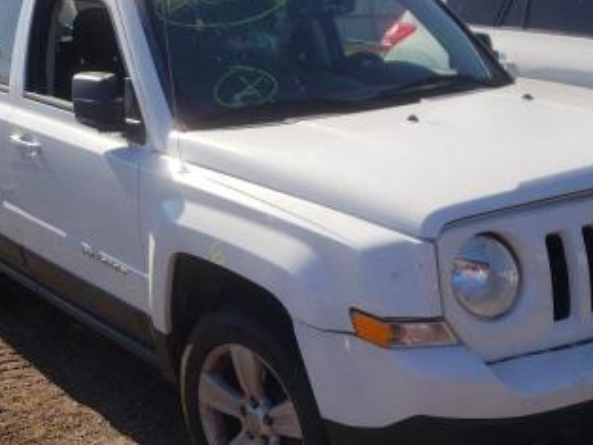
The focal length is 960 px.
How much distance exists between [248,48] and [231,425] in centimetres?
145

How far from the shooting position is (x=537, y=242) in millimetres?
2681

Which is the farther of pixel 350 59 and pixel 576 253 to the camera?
pixel 350 59

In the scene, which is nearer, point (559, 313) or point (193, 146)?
point (559, 313)

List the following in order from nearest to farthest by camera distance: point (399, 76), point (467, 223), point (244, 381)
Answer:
point (467, 223)
point (244, 381)
point (399, 76)

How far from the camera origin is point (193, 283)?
3400 millimetres

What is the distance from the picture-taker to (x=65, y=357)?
503 cm

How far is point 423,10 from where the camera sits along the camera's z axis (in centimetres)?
446

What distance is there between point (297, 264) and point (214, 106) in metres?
1.01

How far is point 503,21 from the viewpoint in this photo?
6.48 meters

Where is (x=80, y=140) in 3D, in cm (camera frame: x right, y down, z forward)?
(-88, -33, 394)

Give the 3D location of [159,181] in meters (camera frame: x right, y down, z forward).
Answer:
(-0.48, -0.14, 3.41)

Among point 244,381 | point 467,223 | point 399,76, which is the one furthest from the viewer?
point 399,76

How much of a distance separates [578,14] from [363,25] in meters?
2.38

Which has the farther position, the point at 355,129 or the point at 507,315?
the point at 355,129

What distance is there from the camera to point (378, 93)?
12.4 ft

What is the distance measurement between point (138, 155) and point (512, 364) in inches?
63.8

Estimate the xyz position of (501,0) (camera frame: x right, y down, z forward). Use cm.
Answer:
(140, -151, 654)

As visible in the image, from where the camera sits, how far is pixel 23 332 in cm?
542

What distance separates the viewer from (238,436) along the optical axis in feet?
10.8

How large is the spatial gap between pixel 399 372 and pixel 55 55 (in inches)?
100

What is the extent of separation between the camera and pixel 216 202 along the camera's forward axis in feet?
10.3

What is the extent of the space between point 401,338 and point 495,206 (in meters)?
0.45
